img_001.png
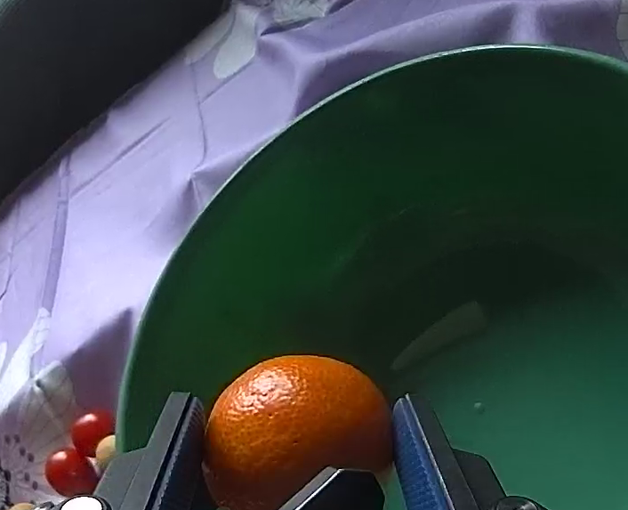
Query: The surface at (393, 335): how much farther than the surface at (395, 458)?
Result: by 108 mm
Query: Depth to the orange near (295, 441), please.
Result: The camera is 107 mm from the orange near (295, 441).
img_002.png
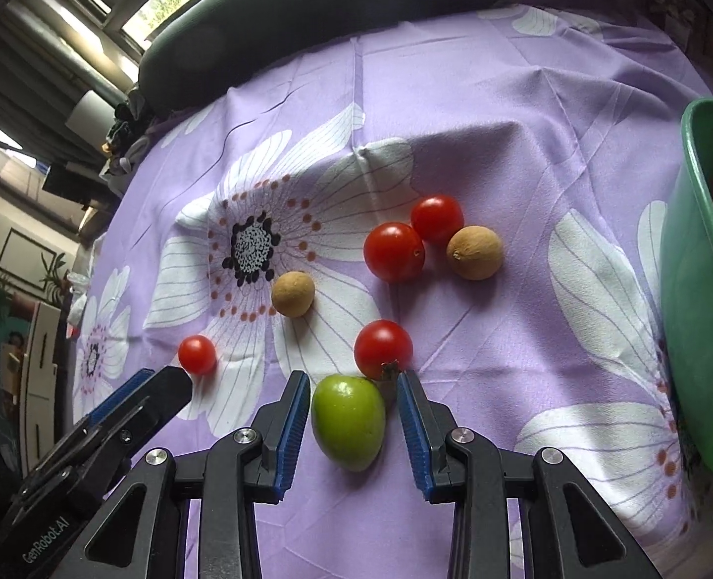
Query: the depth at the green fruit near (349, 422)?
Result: 114 mm from the camera.
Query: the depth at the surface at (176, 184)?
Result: 327 mm.
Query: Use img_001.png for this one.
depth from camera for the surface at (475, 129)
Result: I'd estimate 190 mm.
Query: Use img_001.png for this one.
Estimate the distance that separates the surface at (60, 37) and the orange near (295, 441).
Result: Looks like 569 mm.
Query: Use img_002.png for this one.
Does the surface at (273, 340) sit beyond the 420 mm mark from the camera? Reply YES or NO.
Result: NO
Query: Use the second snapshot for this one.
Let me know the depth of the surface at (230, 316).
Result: Its depth is about 203 mm.
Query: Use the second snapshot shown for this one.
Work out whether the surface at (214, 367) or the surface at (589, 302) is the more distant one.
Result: The surface at (214, 367).
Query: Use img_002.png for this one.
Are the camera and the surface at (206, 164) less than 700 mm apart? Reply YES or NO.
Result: YES
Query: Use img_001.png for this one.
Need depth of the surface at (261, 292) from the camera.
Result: Somewhere near 220 mm.
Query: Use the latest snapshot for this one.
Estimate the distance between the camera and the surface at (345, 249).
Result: It's about 183 mm away.
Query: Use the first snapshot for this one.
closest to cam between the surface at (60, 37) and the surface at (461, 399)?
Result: The closer one is the surface at (461, 399).
